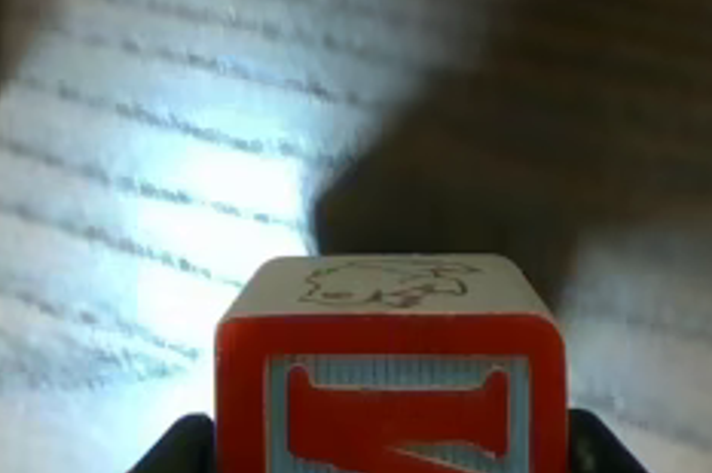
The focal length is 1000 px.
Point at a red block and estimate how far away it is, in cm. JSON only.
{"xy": [392, 355], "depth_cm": 8.3}
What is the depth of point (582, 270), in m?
0.12
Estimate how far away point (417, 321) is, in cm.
8.3
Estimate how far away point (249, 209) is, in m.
0.12
